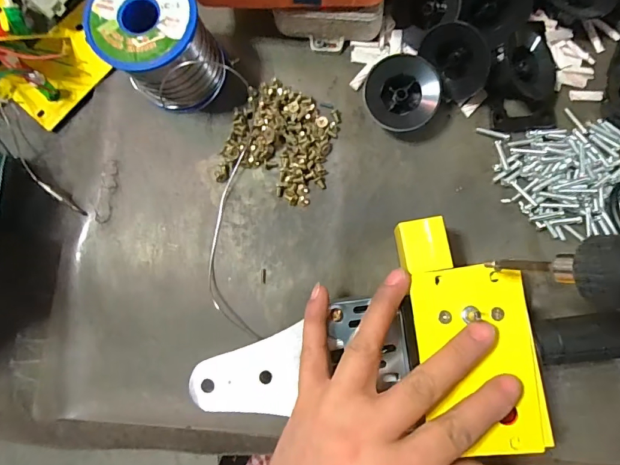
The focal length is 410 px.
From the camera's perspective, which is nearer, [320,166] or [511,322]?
[511,322]

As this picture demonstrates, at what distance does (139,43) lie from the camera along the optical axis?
236 mm

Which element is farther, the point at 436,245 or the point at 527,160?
the point at 527,160

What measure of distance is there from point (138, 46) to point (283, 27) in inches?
3.92

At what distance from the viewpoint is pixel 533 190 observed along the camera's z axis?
10.31 inches

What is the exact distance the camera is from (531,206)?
10.16 inches

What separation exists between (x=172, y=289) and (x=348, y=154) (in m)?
0.151

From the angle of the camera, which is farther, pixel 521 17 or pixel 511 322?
pixel 521 17

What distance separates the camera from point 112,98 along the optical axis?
0.299 meters

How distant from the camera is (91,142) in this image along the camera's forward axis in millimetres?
297

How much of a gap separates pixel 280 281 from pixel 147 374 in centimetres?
10.5

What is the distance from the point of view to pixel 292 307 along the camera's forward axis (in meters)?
0.268

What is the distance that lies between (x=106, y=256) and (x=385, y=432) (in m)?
0.207

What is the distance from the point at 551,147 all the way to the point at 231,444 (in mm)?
288

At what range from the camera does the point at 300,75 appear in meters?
0.290

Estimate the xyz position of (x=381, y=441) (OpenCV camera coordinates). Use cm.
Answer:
(3.4, 9.9, 19.4)

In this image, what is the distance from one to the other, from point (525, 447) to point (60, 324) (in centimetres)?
28.8

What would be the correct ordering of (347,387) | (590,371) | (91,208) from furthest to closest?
1. (91,208)
2. (590,371)
3. (347,387)

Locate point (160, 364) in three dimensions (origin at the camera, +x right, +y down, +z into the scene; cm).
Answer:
(-9.8, 8.7, 27.5)

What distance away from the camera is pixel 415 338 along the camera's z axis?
0.731ft

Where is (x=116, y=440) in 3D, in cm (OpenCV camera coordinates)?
(-13.0, 14.0, 28.5)

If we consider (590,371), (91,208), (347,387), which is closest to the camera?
(347,387)

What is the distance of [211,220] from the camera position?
28.1 centimetres
